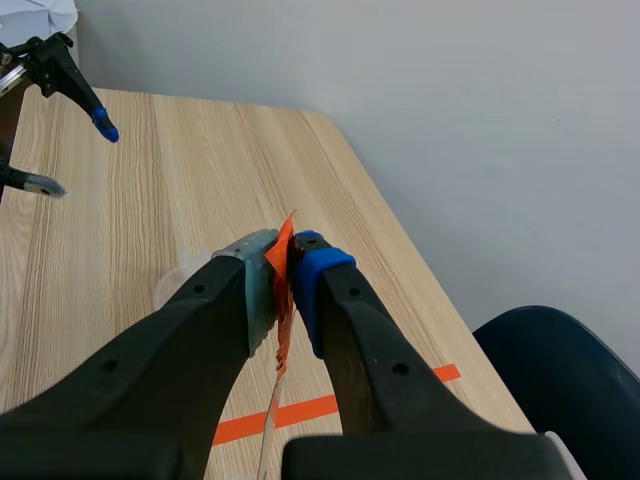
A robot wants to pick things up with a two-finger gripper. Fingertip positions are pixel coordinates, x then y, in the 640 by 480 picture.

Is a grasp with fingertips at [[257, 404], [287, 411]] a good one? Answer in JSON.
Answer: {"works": true}

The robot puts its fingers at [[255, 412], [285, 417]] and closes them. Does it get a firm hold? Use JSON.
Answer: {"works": true}

